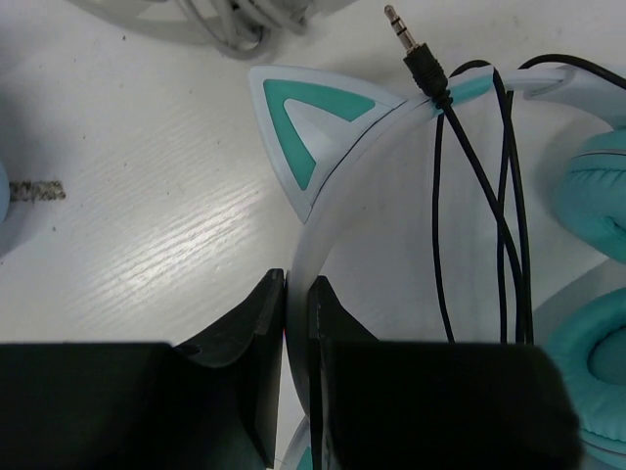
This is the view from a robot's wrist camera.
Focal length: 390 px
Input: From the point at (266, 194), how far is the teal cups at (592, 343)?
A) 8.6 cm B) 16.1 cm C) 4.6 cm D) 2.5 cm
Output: B
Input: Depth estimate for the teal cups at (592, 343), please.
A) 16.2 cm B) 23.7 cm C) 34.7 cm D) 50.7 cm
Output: A
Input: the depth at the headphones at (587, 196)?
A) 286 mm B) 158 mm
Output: B
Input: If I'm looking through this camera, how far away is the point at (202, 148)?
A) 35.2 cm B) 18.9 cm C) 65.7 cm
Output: B
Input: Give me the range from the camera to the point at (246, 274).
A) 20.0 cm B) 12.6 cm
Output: A
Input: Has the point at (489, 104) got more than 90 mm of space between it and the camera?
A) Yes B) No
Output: A
